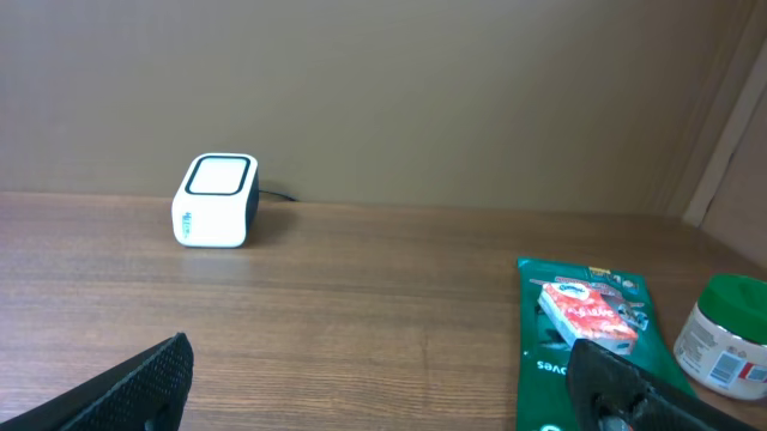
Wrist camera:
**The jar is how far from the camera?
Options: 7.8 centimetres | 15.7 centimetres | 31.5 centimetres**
31.5 centimetres

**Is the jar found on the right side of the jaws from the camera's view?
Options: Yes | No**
Yes

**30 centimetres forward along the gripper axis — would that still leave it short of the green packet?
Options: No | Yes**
No

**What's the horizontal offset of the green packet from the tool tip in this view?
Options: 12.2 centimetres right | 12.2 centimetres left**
12.2 centimetres right

